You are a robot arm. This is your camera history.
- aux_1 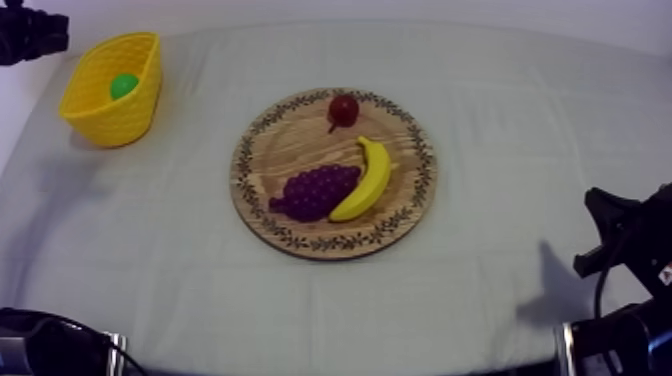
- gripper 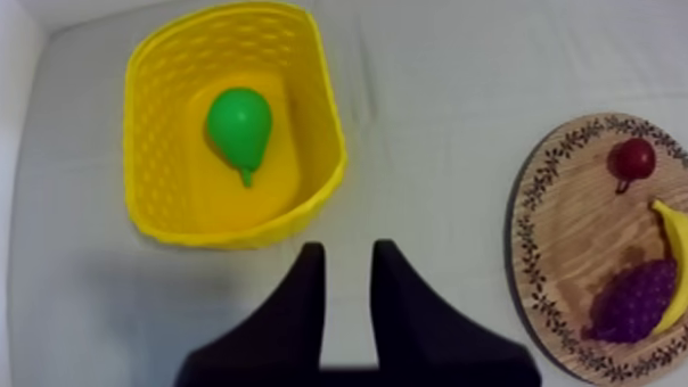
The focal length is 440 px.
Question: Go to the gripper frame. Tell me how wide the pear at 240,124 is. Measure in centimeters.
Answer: I'd estimate 6.5 cm.

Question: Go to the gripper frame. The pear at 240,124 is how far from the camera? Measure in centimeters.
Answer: About 42.0 cm from the camera.

